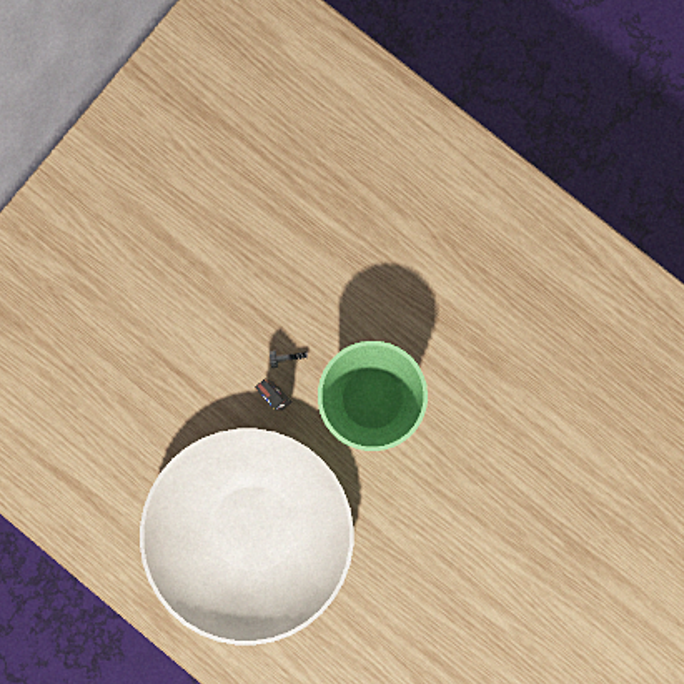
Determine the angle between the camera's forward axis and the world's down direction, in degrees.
5 degrees.
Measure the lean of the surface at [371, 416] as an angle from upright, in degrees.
90 degrees.
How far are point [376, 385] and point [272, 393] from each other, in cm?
10 cm.
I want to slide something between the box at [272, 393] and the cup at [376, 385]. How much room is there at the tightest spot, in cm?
3 cm.
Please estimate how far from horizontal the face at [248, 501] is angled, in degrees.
0 degrees.
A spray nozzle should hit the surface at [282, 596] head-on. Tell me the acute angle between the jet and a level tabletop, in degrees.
47 degrees.
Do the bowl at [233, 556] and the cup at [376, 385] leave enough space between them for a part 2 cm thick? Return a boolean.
True
